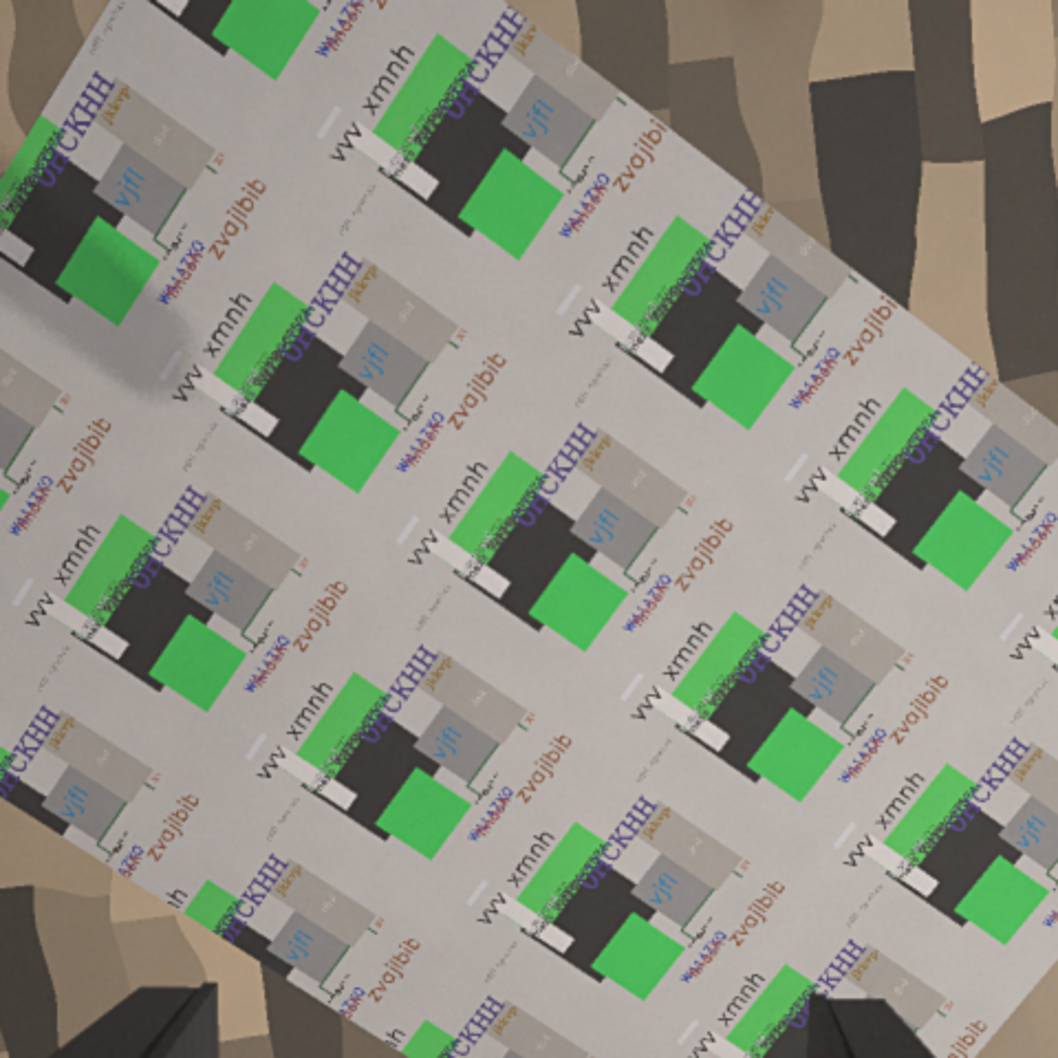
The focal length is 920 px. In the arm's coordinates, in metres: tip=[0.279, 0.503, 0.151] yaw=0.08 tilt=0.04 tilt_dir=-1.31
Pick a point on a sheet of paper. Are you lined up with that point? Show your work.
Sheet of paper: pixel (525, 558)
Where the gripper would land: (549, 759)
Offset right in the picture ≈ -0.006 m
Offset up in the picture ≈ 0.047 m
Picture right, in the arm's axes = (cos(yaw), sin(yaw)) = (cos(0.08), sin(0.08)) = (0.997, 0.080)
Picture up, in the arm's axes = (-sin(yaw), cos(yaw)) = (-0.080, 0.997)
Move = offset right × picture right + offset up × picture up = -0.006 × (0.997, 0.080) + 0.047 × (-0.080, 0.997) = (-0.010, 0.046) m
Goal = tip + move = (0.279, 0.503) + (-0.010, 0.046) = (0.269, 0.549) m
Length of the move = √((-0.010)² + 0.046²) = 0.047 m
Lined up (within 0.02 m)? 0.047 ≥ 0.02, so no
